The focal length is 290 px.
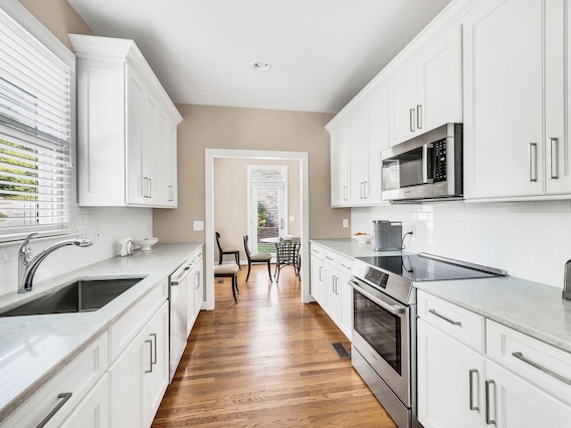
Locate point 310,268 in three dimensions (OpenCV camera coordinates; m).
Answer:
(0.35, 0.77, 4.04)

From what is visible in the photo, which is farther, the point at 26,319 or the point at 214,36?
the point at 214,36

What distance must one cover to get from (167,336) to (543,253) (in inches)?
92.7

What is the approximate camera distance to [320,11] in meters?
2.07

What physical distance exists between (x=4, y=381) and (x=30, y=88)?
1600mm

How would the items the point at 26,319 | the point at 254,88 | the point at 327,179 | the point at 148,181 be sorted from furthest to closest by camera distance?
the point at 327,179 > the point at 254,88 > the point at 148,181 > the point at 26,319

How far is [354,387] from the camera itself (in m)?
2.12

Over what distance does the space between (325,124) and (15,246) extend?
11.6 feet

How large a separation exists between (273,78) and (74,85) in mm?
1795

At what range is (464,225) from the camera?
2105 millimetres

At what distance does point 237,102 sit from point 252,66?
35.7 inches

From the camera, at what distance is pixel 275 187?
692cm

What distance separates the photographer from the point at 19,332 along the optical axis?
3.25ft

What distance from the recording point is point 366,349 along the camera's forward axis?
2.16m

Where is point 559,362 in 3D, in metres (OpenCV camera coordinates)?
(0.87, 0.47, 0.91)

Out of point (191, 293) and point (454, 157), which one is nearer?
point (454, 157)

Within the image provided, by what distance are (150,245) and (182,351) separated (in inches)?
46.4

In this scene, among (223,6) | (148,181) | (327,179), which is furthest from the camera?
(327,179)

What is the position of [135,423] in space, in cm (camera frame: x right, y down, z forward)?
(-73, 102, 141)

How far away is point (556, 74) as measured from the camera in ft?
3.87

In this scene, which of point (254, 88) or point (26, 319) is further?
point (254, 88)

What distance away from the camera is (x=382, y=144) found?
2.60 meters

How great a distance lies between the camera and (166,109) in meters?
3.09
